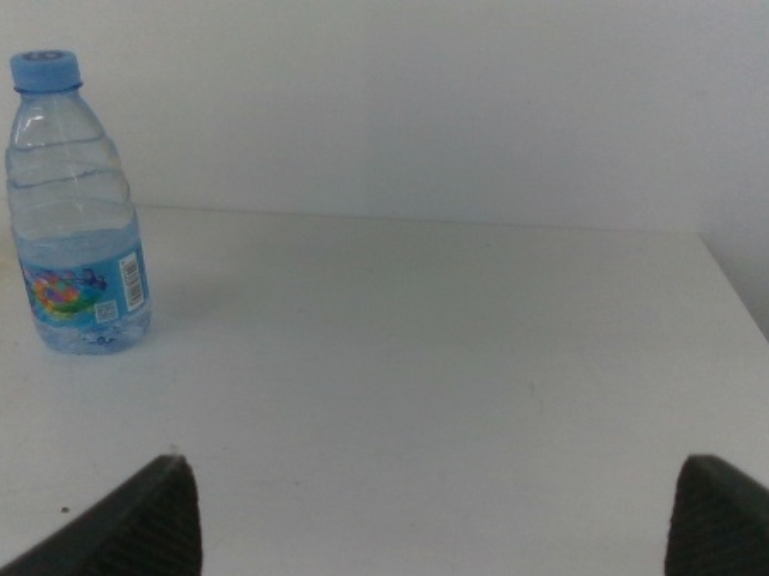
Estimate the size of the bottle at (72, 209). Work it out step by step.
True size ≈ 16.2 cm
Opposite edges: (48, 52), (94, 353)
Size in the image = √((94 - 48)² + (353 - 52)²) = 304 px
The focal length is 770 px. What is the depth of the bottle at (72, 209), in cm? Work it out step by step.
Depth = focal length · true size / size in the image = 770 · 16.2 / 304 = 41.0 cm
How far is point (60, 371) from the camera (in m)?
0.43
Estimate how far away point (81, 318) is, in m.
0.43
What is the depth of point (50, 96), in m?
0.39
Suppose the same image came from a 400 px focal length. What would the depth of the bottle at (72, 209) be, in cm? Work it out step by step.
Depth = focal length · true size / size in the image = 400 · 16.2 / 304 = 21.3 cm
